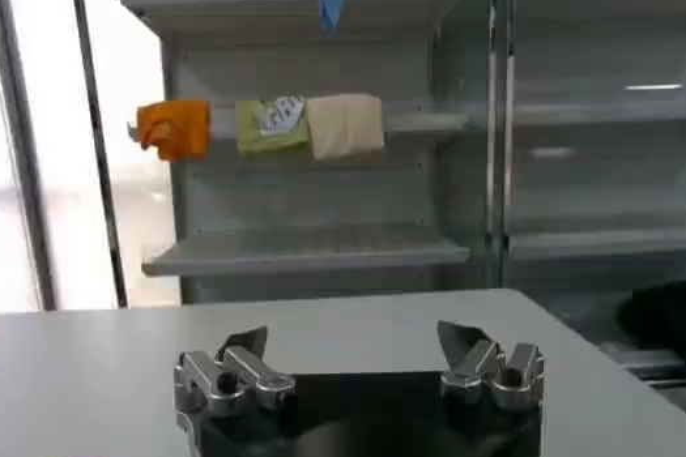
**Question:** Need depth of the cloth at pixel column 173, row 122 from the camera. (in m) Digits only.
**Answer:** 1.108

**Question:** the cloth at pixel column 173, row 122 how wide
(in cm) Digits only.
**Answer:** 19.0

